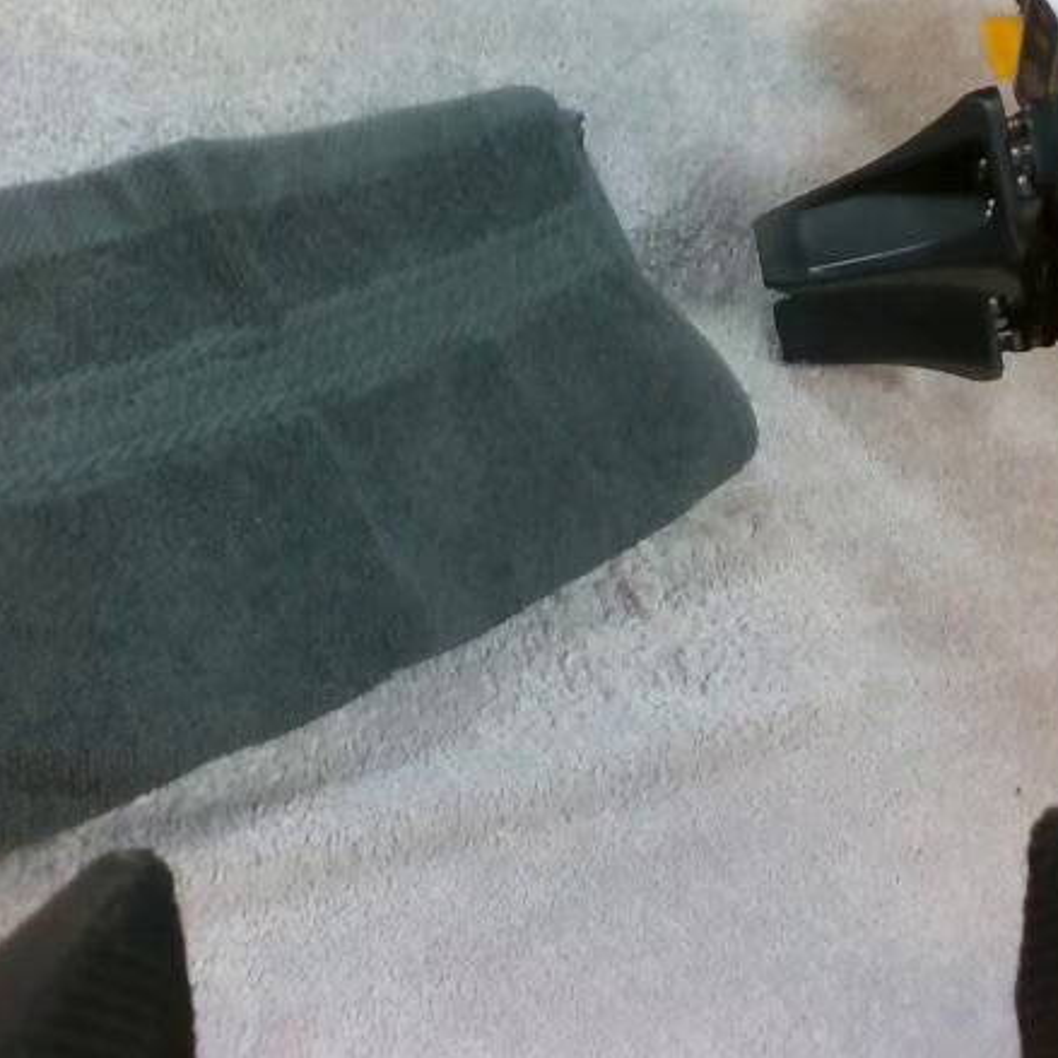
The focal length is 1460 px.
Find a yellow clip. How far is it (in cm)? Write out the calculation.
Location: (1001, 27)
Edges: (1002, 15), (1002, 78)
Apparent size = 78 - 15 = 63 px
Physical size ≈ 2.8 cm
Depth = focal length × physical size / apparent size = 1460 × 2.8 / 63 = 64.9 cm
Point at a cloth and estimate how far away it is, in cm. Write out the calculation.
Location: (143, 454)
Edges: (74, 180), (283, 730)
Apparent size = √((283 - 74)² + (730 - 180)²) = 588 px
Physical size ≈ 13.6 cm
Depth = focal length × physical size / apparent size = 1460 × 13.6 / 588 = 33.8 cm
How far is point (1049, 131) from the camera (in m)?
0.363
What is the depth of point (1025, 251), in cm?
37.2
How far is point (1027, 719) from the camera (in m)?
0.536
